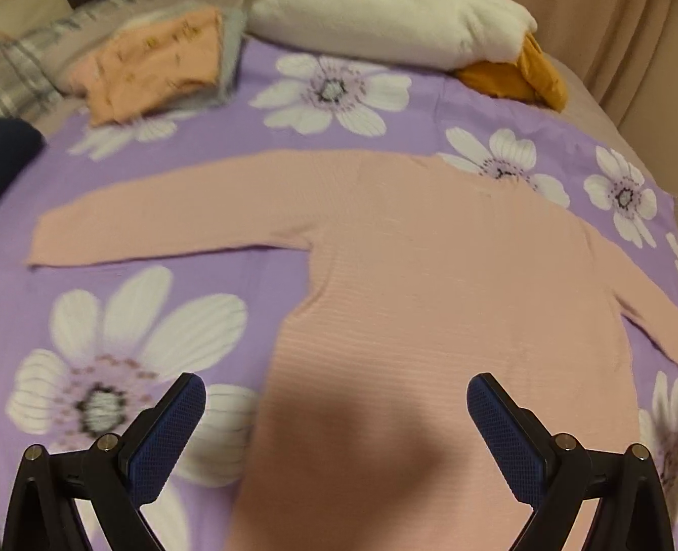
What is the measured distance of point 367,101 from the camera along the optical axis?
1.422 ft

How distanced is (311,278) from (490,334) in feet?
0.517

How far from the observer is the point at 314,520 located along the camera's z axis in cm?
15.1

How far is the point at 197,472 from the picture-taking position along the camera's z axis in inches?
6.28

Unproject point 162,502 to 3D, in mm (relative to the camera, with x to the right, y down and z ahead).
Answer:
(-118, 150, 141)

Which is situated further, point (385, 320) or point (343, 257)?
point (343, 257)

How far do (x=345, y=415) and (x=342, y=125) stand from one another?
36.5 cm

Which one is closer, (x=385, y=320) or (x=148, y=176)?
(x=385, y=320)

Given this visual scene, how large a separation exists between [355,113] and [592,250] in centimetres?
39.0

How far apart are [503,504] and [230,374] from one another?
0.746ft

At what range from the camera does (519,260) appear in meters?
0.290

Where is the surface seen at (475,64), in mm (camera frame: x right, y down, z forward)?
(231, -361, 405)

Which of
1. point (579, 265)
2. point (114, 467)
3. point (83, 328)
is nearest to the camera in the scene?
point (114, 467)

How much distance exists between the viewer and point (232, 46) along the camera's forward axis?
1.293 ft

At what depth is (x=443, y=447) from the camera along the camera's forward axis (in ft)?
0.606

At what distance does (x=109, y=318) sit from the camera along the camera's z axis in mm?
211

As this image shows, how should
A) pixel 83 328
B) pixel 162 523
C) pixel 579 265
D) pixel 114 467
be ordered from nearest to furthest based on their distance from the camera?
pixel 114 467 < pixel 162 523 < pixel 83 328 < pixel 579 265

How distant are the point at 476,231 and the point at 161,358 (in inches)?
12.52

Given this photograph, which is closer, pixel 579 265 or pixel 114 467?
pixel 114 467

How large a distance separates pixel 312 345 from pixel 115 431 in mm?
166

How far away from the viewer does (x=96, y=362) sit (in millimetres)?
187

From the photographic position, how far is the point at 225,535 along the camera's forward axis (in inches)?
5.40

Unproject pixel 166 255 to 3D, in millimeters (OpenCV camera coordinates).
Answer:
(-155, -19, 251)
